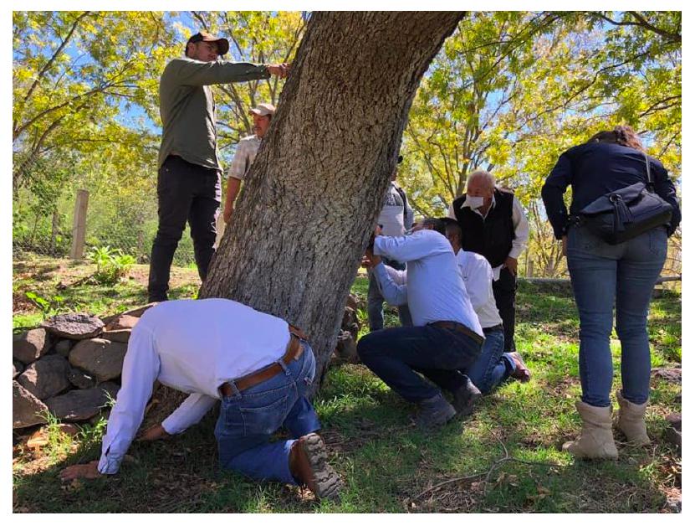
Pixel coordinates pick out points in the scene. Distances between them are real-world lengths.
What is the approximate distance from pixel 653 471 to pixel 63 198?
11.3 meters

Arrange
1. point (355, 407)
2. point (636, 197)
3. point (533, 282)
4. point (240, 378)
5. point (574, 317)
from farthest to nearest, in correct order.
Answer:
point (533, 282) > point (574, 317) > point (355, 407) > point (636, 197) > point (240, 378)

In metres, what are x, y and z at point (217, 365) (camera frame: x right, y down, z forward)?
(-0.59, 0.47, 2.56)

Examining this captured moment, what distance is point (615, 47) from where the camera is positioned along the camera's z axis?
872 cm

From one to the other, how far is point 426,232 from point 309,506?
189 cm

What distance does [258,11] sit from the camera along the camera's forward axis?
11.3 metres

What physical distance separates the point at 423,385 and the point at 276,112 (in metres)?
1.96

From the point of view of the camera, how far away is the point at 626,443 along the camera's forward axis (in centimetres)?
341

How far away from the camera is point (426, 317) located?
3705 mm

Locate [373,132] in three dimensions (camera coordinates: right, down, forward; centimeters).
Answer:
(15, -77, 333)

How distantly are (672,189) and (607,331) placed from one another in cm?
97

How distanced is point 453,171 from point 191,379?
14.9 m

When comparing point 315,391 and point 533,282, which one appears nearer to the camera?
point 315,391

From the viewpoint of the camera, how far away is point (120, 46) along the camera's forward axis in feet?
34.0

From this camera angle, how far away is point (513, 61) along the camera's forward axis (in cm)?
834

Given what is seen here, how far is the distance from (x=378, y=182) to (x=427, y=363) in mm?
1208

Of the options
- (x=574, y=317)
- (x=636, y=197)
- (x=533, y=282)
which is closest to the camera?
(x=636, y=197)

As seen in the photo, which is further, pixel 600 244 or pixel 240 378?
pixel 600 244

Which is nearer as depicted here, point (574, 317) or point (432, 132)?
point (574, 317)

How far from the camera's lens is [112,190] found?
49.9 ft

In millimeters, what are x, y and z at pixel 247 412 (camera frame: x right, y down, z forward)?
(-469, 698, 2641)

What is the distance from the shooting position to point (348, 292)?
375 centimetres

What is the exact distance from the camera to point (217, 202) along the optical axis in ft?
15.0
